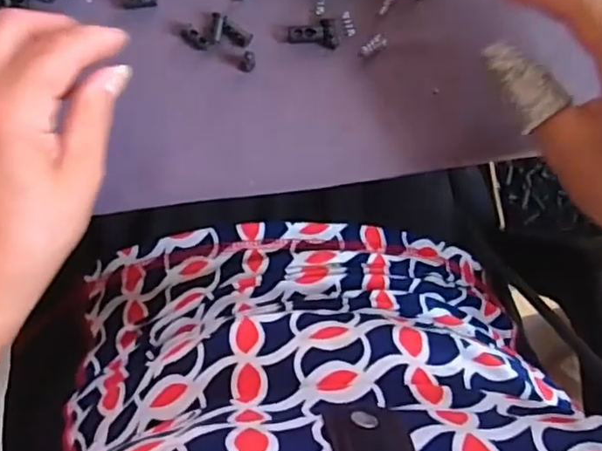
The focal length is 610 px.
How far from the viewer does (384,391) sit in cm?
27.1

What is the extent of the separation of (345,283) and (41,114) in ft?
0.659

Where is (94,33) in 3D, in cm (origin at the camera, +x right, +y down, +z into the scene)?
(-9.3, -8.7, 26.4)

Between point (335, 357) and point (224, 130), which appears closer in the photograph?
point (335, 357)

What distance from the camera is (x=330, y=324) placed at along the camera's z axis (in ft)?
0.997

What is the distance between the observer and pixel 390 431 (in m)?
0.231

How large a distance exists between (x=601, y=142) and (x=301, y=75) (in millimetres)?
150

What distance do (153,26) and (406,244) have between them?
0.210 metres

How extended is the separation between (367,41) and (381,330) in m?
0.156

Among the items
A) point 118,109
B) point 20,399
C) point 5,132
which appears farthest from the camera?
point 20,399

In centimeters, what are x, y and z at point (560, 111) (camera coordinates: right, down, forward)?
(11.4, -5.1, 28.0)

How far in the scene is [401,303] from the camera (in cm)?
35.7

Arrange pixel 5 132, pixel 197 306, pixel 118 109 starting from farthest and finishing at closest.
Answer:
pixel 197 306
pixel 118 109
pixel 5 132

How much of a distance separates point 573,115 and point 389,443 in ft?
0.532

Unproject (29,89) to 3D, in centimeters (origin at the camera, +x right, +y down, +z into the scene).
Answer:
(-10.7, -5.3, 22.8)

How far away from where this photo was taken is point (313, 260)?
1.220 feet

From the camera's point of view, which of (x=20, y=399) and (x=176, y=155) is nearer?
(x=176, y=155)

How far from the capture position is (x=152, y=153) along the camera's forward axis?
1.068 ft

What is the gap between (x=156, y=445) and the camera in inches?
8.56

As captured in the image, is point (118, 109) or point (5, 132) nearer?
point (5, 132)

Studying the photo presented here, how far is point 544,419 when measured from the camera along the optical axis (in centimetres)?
24.9

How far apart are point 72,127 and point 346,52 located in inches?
6.20

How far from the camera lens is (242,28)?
12.80 inches
